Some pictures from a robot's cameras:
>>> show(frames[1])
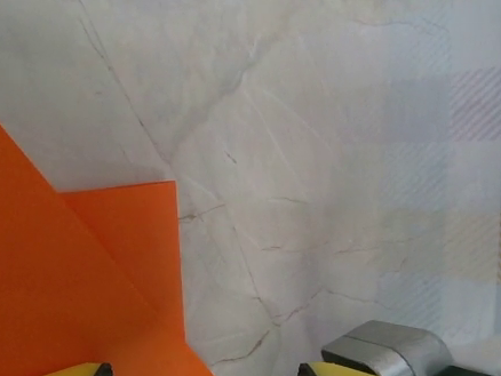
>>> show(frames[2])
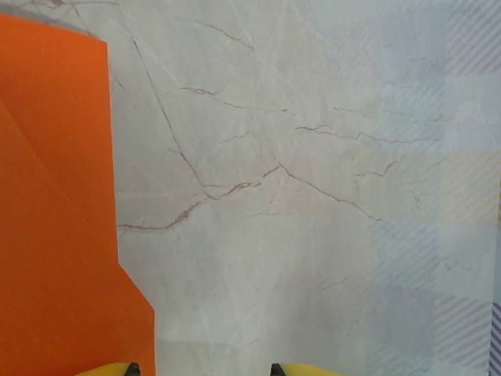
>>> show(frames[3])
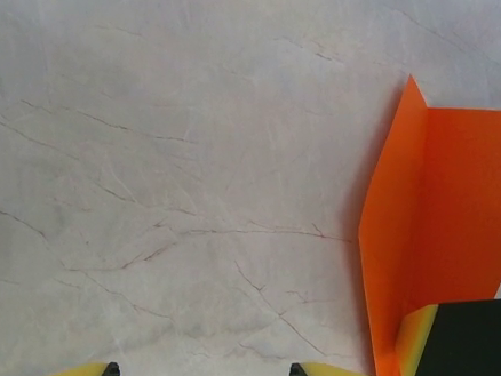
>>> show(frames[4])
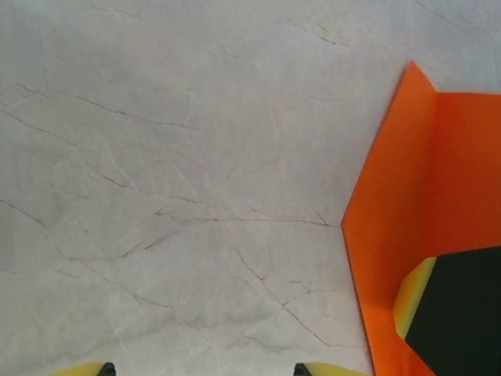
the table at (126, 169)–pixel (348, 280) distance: 11 cm
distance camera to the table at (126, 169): 15 cm
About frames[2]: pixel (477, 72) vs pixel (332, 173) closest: pixel (332, 173)
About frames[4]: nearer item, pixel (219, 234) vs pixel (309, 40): pixel (219, 234)
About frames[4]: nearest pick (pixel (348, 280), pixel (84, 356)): pixel (84, 356)
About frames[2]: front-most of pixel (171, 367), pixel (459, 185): pixel (171, 367)
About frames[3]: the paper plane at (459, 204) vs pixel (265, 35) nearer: pixel (265, 35)
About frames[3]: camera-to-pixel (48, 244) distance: 13 cm
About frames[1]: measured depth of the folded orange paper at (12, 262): 8 cm
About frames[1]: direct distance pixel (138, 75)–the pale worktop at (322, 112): 9 cm
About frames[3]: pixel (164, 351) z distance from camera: 15 cm
